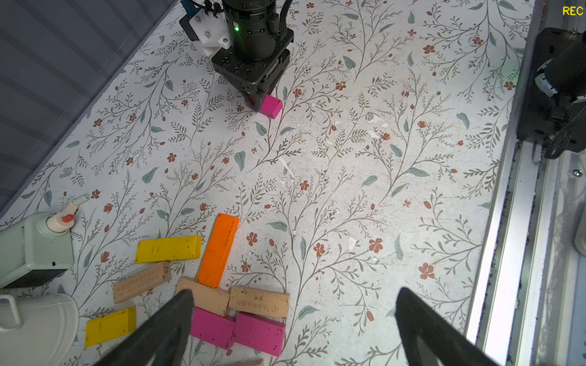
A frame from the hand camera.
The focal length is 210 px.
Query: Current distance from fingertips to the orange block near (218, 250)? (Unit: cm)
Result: 21.3 cm
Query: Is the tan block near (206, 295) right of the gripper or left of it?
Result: Left
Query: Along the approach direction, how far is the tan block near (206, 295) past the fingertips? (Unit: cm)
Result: 11.1 cm
